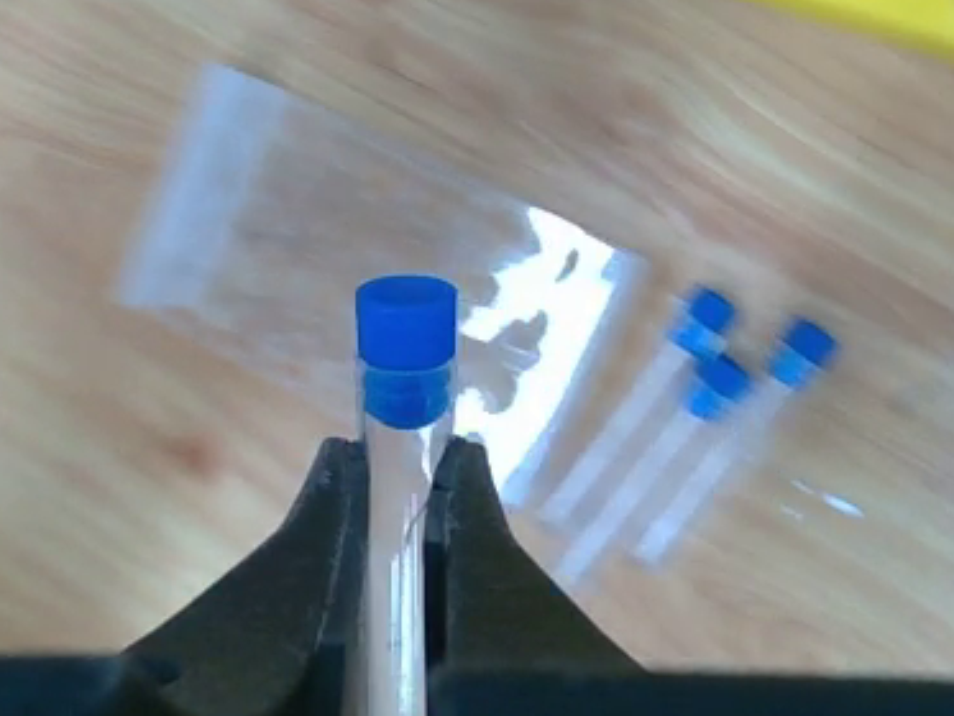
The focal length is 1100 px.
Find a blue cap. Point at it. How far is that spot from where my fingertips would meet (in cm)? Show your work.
Where the fingertips would meet: at (414, 468), depth ≈ 14.9 cm
Blue cap: at (402, 303), depth ≈ 13.7 cm
Ahead = object depth - fingertip depth = 13.7 - 14.9 = -1.2 cm
Right of the fingertips ≈ -0.1 cm
Down from the fingertips ≈ -2.2 cm
Straight-line distance = √(ahead² + right² + down²) = √((-1.2)² + (-0.1)² + (-2.2)²) = 2.5 cm
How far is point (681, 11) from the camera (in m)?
0.307
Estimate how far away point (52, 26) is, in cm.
36.5
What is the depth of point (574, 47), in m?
0.316
